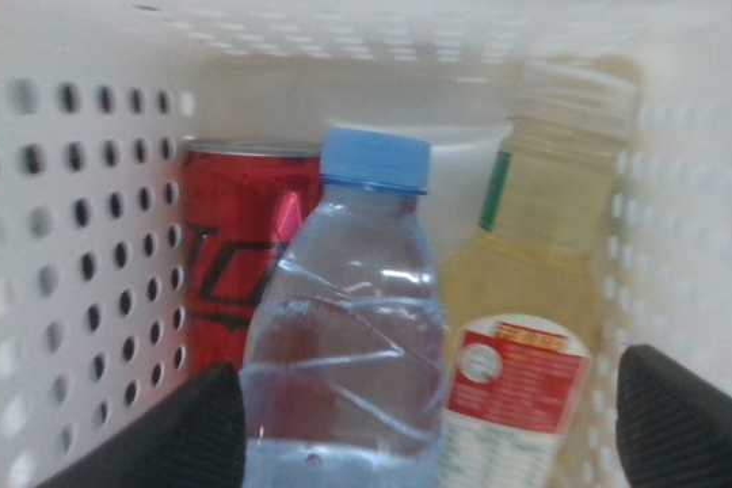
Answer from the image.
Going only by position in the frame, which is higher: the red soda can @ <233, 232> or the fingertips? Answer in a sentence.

The red soda can @ <233, 232> is higher in the frame.

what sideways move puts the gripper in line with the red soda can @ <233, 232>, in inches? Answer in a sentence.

To line the gripper up with the red soda can @ <233, 232>, it needs to move 3 in to the left.

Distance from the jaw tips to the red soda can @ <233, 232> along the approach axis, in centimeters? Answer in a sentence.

The along-axis distance from the fingertips to the red soda can @ <233, 232> works out to 12 cm.

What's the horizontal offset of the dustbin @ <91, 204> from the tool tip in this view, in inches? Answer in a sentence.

The lateral offset of the dustbin @ <91, 204> from the gripper fingertips is 4 in to the left.

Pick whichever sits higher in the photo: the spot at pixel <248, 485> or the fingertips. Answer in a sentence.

In the photo, the fingertips appear higher than the spot at pixel <248, 485>.

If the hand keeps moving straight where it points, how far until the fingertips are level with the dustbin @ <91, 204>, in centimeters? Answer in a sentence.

Depth-wise, along the approach, the dustbin @ <91, 204> lies in front of the fingers by 9 cm.

